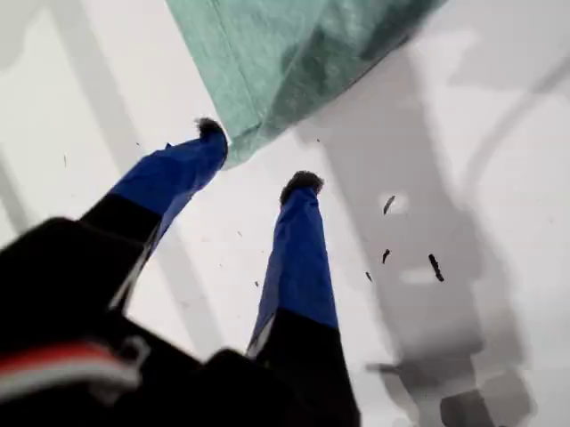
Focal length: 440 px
1. Point to the cloth, then give the depth in cm. Not visible? Then just say "skip".
294,53, 21.5 centimetres
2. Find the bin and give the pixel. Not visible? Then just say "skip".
skip
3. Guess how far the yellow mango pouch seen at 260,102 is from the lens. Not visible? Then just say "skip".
skip
